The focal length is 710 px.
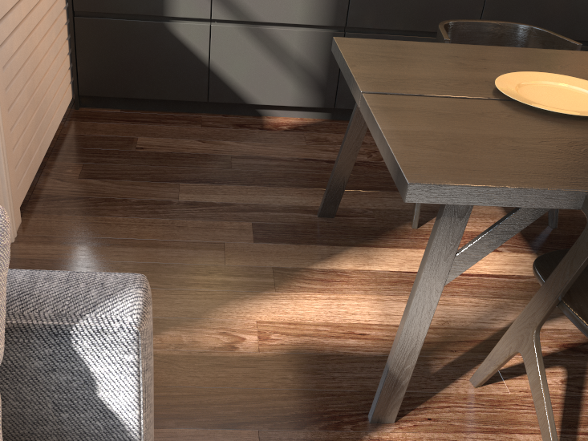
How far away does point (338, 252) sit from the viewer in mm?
2523

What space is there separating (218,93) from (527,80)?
172 centimetres

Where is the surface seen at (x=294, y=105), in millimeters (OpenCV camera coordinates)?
(1, -567, 3559)

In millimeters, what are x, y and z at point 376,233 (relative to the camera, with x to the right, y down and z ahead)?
(306, 51, 2671)

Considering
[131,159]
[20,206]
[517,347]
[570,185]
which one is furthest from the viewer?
[131,159]

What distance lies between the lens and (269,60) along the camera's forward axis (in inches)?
135

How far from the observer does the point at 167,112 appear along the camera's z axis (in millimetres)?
3531

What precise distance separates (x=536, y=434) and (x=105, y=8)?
2.54 m

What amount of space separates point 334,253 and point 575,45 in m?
1.15

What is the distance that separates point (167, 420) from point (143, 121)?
1978mm

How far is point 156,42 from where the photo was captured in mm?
3336

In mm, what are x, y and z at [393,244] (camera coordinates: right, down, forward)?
(360, 90, 2611)

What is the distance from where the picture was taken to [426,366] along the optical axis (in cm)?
203

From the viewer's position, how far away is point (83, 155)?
3017mm

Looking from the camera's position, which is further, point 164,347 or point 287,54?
point 287,54

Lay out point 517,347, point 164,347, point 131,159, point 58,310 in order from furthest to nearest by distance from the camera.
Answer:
point 131,159, point 164,347, point 517,347, point 58,310

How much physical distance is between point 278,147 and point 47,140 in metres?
1.02

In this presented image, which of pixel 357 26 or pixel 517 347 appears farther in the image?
pixel 357 26

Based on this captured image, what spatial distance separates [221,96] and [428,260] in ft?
6.85

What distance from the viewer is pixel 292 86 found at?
351 centimetres

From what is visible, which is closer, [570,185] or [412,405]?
[570,185]

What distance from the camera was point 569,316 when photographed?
5.37 ft

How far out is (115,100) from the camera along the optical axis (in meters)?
3.49
